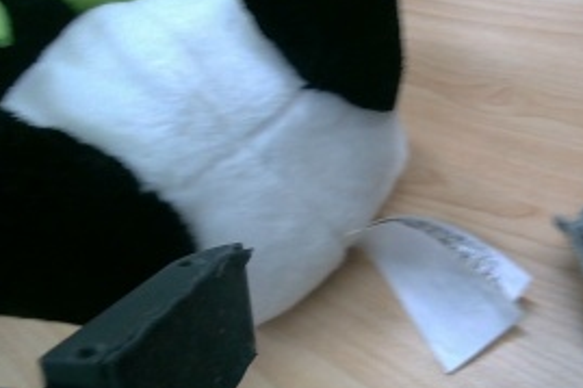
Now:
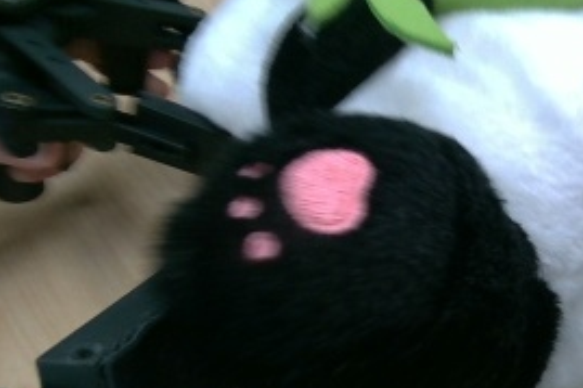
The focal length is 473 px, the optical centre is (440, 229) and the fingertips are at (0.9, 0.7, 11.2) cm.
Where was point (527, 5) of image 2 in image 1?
out of view
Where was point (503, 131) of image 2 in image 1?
[101, 92]
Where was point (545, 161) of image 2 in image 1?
[136, 108]
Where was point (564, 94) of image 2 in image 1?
[147, 56]
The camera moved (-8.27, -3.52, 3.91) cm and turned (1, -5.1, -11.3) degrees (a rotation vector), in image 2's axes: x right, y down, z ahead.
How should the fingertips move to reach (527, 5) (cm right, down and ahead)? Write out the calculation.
In image 1: out of view, so can't triangulate
Estimated depth: about 10.5 cm
Right of the camera = (x - centre x) * depth / focal length = (527 - 440) * 10.5 / 473 = 1.9 cm
Down from the camera = (y - centre y) * depth / focal length = (5 - 229) * 10.5 / 473 = -5.0 cm
Offset = (right, down, depth) - fingertips = (1.9, -5.0, 10.5) - (0.9, 0.7, 11.2) = (1.0, -5.7, -0.7) cm
Is that point where the fingertips would close? no
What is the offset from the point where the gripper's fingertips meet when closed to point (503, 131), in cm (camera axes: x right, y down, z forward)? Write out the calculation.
In image 1: (101, 92)
Lens distortion: small
Without the rotation = (101, 92) rotated by (-1, 5.1, 11.3) degrees = (192, 52)
Shift in x = 192 - 503 = -311 px
Pixels from centre = 192 - 440 = -248 px
Depth = (focal length * move right - pixels from centre * move ahead) / shift = (473 * (-8.27) - (-248) * 3.91) / (-311) = (-3911.71 - (-969.68)) / (-311) = -2942.03 / (-311) = 9.5 cm
Right of the camera = (x - centre x) * depth / focal length = (503 - 440) * 9.5 / 473 = 1.3 cm
Down from the camera = (y - centre y) * depth / focal length = (131 - 229) * 9.5 / 473 = -2.0 cm
Offset = (right, down, depth) - fingertips = (1.3, -2.0, 9.5) - (0.9, 0.7, 11.2) = (0.4, -2.7, -1.7) cm
Is that point where the fingertips would close? no
